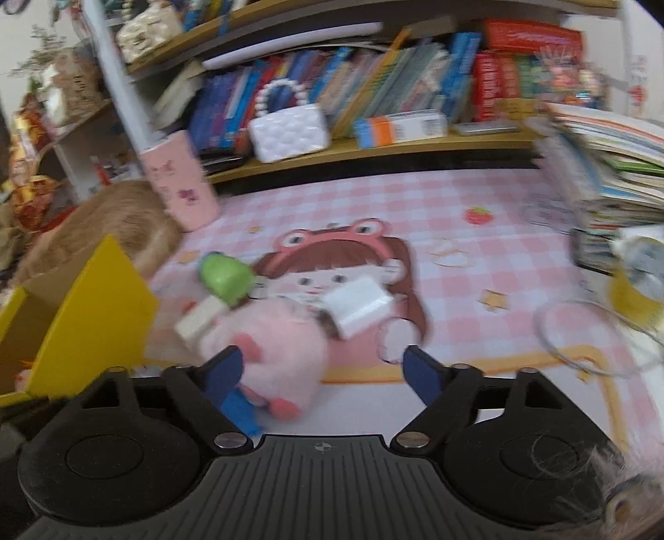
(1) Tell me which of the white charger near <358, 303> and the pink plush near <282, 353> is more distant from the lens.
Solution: It would be the white charger.
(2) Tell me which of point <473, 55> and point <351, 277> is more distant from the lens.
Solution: It would be point <473, 55>.
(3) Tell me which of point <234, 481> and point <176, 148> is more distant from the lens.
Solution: It would be point <176, 148>.
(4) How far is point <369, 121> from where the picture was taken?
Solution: Depth: 46.4 cm.
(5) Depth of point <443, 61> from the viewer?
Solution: 40.3 cm, roughly.
